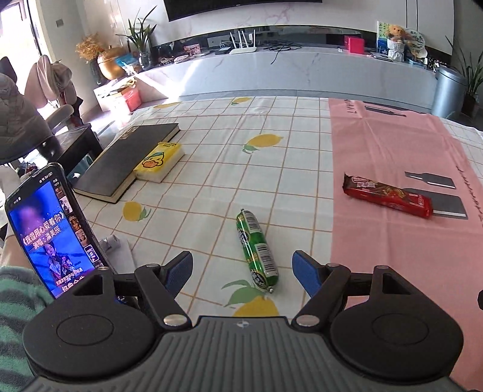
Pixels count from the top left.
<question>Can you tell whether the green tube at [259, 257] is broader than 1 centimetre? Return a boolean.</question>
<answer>true</answer>
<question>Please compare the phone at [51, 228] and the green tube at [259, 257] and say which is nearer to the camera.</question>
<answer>the phone</answer>
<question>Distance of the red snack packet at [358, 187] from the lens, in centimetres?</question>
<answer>23.7 centimetres</answer>
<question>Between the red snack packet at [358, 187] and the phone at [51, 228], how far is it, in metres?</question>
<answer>0.306 metres</answer>
